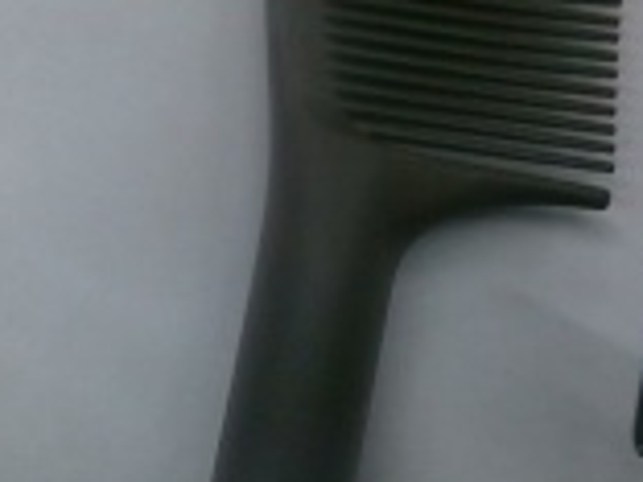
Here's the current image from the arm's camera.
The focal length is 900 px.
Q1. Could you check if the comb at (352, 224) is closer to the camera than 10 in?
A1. yes

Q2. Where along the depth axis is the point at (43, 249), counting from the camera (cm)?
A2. 13.6 cm or so.

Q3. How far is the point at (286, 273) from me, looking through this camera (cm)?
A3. Looks like 12.5 cm.

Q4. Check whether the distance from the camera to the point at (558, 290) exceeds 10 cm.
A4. yes

